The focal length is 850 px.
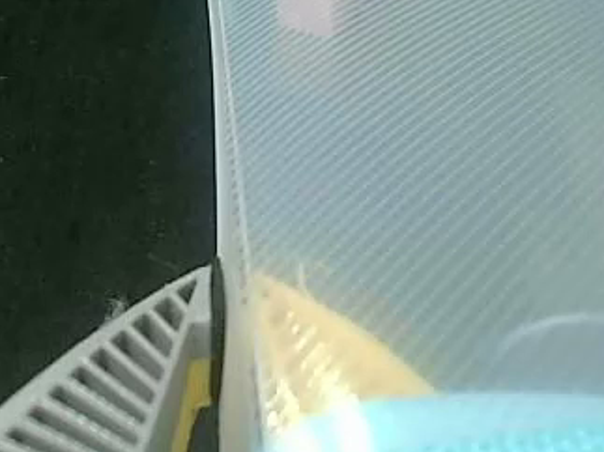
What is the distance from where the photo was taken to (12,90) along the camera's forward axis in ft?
0.791

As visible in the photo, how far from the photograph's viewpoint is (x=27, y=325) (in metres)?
0.233

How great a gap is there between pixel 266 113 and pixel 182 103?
64 mm

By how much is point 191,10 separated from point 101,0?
0.026 metres

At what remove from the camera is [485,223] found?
173 mm

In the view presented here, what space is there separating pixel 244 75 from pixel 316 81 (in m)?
0.017

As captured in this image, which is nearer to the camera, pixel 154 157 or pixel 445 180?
pixel 445 180

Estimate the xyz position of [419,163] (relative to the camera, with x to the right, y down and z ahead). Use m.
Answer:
(0.025, -0.013, 0.179)

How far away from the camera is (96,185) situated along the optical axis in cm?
23.9

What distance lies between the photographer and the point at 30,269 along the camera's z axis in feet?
0.772

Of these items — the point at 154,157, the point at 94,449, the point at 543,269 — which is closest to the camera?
the point at 94,449

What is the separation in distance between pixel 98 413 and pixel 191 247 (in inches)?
5.77

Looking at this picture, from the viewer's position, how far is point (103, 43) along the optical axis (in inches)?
9.59

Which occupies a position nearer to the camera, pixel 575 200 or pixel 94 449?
pixel 94 449

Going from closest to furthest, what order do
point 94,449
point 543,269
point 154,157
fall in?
point 94,449 < point 543,269 < point 154,157

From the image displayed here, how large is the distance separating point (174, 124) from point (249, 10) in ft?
0.172

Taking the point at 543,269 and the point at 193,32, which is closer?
the point at 543,269

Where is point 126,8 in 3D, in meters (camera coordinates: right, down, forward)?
(-0.051, -0.063, 0.245)

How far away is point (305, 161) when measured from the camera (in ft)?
0.581

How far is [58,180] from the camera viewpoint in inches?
9.39

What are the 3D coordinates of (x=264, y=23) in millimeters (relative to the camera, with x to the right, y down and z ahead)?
(-9, -48, 198)

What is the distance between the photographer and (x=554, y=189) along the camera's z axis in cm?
17.9

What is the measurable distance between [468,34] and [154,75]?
0.093 metres
